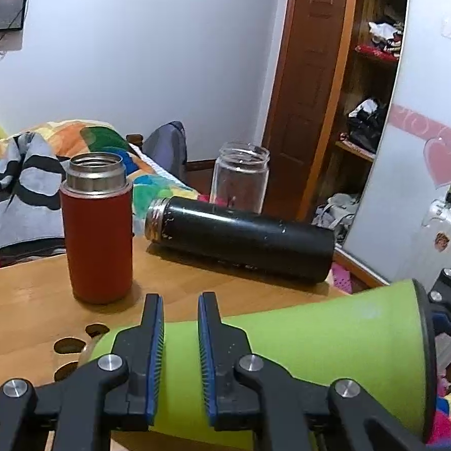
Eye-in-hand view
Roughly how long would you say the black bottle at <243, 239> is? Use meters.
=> 0.211
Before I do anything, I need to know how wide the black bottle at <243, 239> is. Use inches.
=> 2.3
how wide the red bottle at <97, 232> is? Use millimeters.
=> 58
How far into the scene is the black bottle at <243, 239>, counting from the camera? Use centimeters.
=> 32.8
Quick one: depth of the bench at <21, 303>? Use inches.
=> 10.3
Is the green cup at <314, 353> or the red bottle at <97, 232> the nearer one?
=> green cup
